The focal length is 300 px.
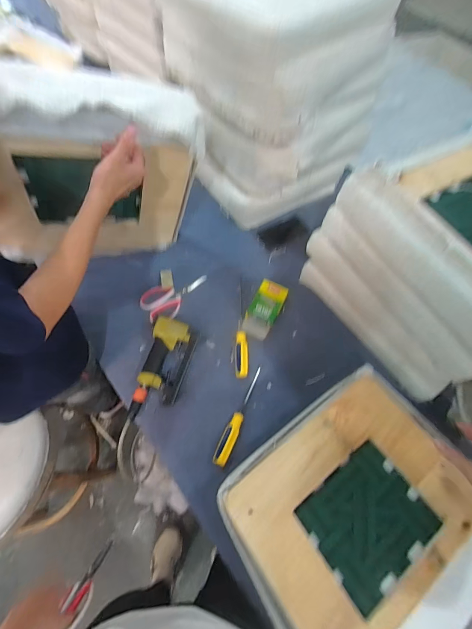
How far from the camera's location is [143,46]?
3.437 ft

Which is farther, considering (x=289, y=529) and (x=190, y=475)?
(x=190, y=475)

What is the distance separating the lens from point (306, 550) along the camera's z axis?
56.1 centimetres

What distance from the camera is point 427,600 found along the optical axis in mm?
548

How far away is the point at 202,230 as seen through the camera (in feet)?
3.13

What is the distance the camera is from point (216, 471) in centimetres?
67.2

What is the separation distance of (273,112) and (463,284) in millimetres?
548

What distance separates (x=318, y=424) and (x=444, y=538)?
0.30 m

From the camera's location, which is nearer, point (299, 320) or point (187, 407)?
point (187, 407)

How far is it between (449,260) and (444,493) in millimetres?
497

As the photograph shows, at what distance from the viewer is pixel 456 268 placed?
1.776ft

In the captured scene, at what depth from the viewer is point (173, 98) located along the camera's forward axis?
1.947 feet

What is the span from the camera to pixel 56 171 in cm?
64.5

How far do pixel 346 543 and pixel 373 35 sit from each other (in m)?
1.17

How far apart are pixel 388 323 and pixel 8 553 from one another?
1.73 meters

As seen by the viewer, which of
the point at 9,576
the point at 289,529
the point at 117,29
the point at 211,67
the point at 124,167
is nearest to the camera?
the point at 124,167

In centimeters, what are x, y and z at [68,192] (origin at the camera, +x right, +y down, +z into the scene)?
(-38.7, -28.2, 69.6)

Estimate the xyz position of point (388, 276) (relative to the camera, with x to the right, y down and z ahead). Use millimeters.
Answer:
(329, -83, 652)

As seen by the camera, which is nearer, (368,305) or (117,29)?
(368,305)

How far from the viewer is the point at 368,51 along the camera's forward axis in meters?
0.78

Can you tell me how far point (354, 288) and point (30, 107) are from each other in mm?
726

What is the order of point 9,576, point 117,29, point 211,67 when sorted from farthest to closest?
1. point 9,576
2. point 117,29
3. point 211,67

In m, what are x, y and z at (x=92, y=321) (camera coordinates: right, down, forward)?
(-0.381, 0.018, 0.804)
